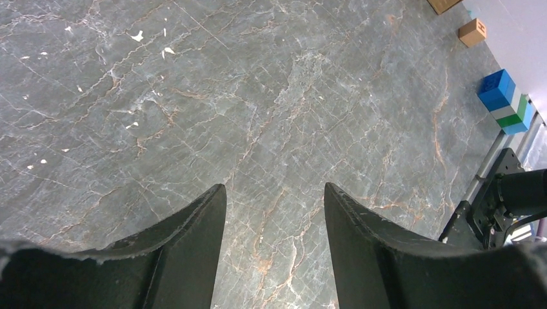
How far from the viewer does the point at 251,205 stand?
238mm

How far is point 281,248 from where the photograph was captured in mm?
242

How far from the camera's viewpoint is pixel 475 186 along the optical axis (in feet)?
1.342

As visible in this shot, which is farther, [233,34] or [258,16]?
[258,16]

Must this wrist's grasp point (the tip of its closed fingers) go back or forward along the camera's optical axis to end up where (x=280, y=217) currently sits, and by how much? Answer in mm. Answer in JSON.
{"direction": "forward", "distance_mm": 99}

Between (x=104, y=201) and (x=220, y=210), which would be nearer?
(x=220, y=210)

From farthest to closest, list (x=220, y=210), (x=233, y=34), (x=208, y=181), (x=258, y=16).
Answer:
(x=258, y=16) → (x=233, y=34) → (x=208, y=181) → (x=220, y=210)

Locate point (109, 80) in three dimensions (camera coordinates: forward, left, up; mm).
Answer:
(209, 127, 56)

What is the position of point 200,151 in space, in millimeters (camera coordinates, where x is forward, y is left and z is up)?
(229, 63, 3)

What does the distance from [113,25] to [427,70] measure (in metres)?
0.415

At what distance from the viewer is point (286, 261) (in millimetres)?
241

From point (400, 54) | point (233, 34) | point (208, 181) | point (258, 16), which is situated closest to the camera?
point (208, 181)

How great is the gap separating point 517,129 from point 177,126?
0.561 m

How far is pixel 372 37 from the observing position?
0.378 meters

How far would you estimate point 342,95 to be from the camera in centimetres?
32.2

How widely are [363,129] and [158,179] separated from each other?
0.746 feet

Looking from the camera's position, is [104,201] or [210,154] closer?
[104,201]

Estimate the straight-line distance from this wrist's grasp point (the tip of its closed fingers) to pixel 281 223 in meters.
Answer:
0.107

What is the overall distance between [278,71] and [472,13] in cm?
53.6

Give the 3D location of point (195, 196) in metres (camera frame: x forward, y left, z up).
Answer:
(0.218, 0.065, -0.032)

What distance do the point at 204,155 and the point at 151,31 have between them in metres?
0.114

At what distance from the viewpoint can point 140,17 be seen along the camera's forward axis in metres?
0.232

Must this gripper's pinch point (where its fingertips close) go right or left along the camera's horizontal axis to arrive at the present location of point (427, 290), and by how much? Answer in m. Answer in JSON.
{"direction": "right", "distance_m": 0.030}

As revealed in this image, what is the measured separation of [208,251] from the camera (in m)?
0.109

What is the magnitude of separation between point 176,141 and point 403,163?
0.875ft

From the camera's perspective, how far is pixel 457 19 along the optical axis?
1.700 feet

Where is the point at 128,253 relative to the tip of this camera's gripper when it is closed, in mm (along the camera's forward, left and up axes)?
(-85, 33, -4)
